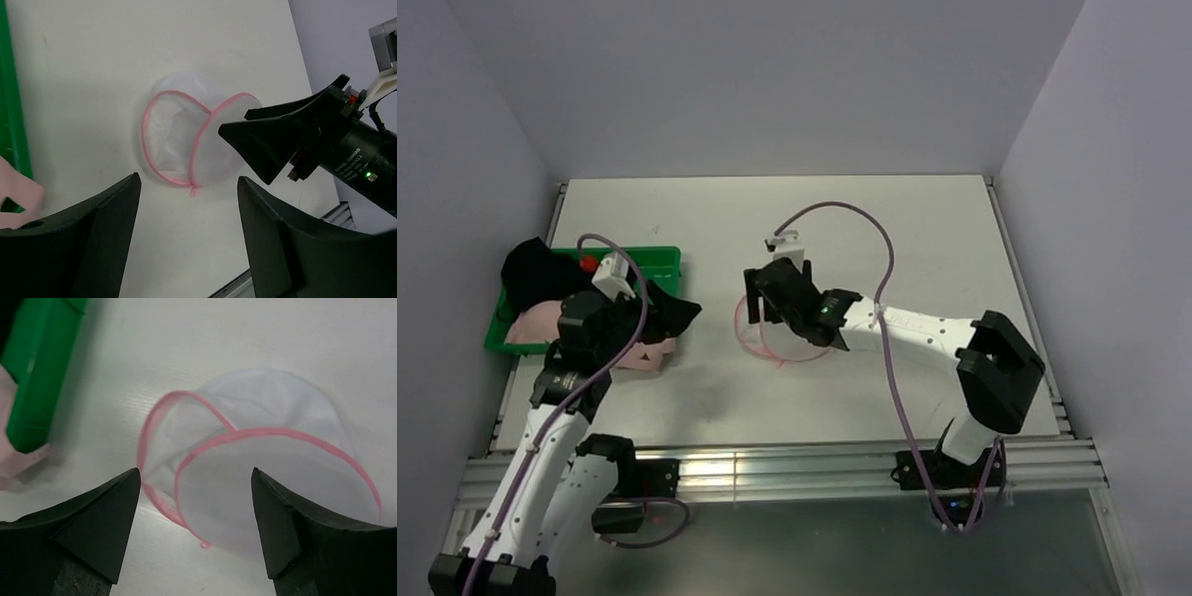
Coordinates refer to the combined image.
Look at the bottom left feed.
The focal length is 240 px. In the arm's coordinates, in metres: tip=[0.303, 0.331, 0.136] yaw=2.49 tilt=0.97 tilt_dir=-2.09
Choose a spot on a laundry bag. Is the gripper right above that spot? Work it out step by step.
Laundry bag: at (260, 459)
Spot straight below the gripper: (221, 471)
Gap right in the picture ≈ 0.042 m
Gap up in the picture ≈ 0.014 m
Picture right, in the arm's axes = (cos(yaw), sin(yaw)) = (cos(2.49), sin(2.49)) = (-0.795, 0.606)
Picture up, in the arm's axes = (-sin(yaw), cos(yaw)) = (-0.606, -0.795)
Move = gap right × picture right + gap up × picture up = 0.042 × (-0.795, 0.606) + 0.014 × (-0.606, -0.795) = (-0.042, 0.014) m
Target = tip + move = (0.303, 0.331) + (-0.042, 0.014) = (0.261, 0.345) m
Length of the move = √((-0.042)² + 0.014²) = 0.044 m
Lined up (within 0.02 m)? 0.044 ≥ 0.02, so no
